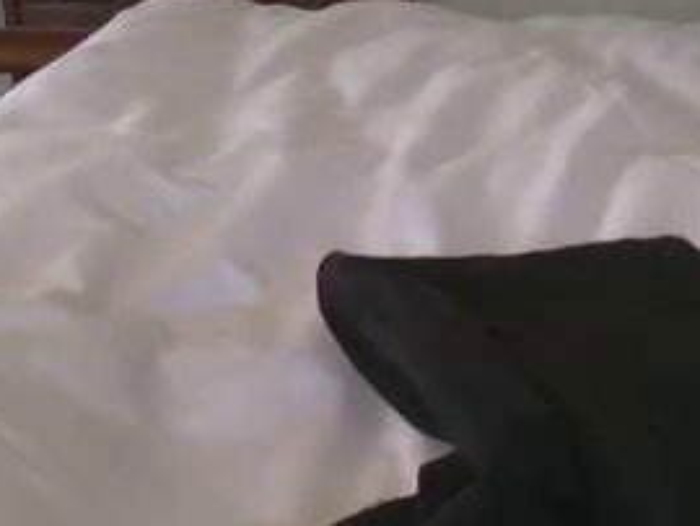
How far does the spot at pixel (37,198) lie from the point of view of this shot? Answer: approx. 0.497 m
I want to know how far the spot at pixel (268,244) is from the camera. Answer: approx. 0.504 m
Estimate how far from the lens the spot at pixel (644,99) is. Answer: approx. 0.858 m
Please estimate how far the bunched sleeve at (423,516) lies from the spot at pixel (37,198). Answer: approx. 0.304 m
Which has the larger distance to the camera, the spot at pixel (312,200) or the bunched sleeve at (423,516)? Answer: the spot at pixel (312,200)
What distance separates the spot at pixel (356,27) from the camera? Answer: approx. 1.235 m
